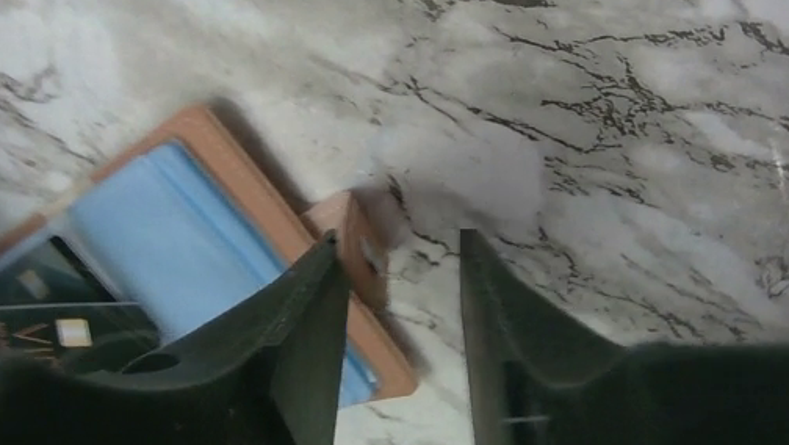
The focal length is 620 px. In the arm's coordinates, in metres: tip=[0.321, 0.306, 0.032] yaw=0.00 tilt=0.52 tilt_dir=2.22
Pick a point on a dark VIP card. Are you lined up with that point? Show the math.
Dark VIP card: at (90, 337)
Going straight down, the gripper lands at: (422, 216)
Error right in the image ~ -0.117 m
Error up in the image ~ -0.062 m
Image right, in the arm's axes = (cos(yaw), sin(yaw)) = (cos(0.00), sin(0.00)) = (1.000, 0.000)
Image up, in the arm's axes = (-sin(yaw), cos(yaw)) = (0.000, 1.000)
Move = error right * image right + error up * image up = -0.117 * (1.000, 0.000) + (-0.062) * (0.000, 1.000) = (-0.117, -0.062) m
New position = tip + move = (0.321, 0.306) + (-0.117, -0.062) = (0.204, 0.244) m
Distance to move = sqrt((-0.117)**2 + (-0.062)**2) = 0.132 m
Lined up (within 0.02 m)? 0.132 >= 0.02, so no
